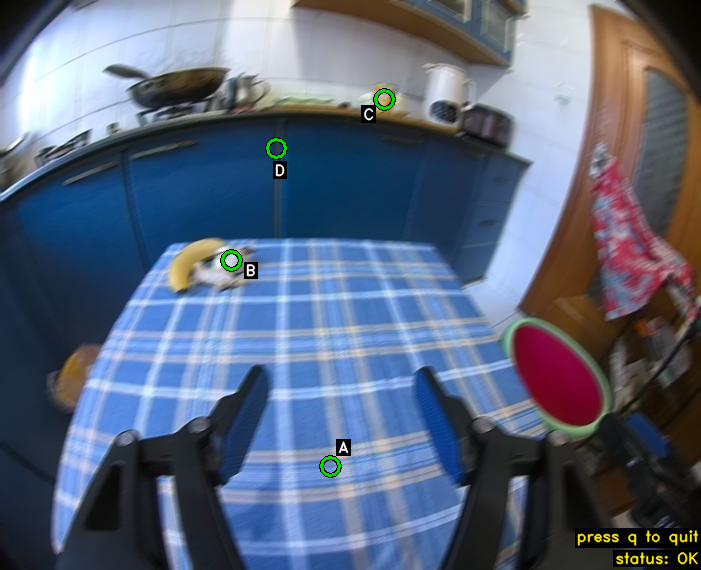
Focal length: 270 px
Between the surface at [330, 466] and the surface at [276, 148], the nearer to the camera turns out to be the surface at [330, 466].
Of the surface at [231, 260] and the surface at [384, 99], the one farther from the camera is the surface at [384, 99].
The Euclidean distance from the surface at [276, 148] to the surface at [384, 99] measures 0.448 metres.
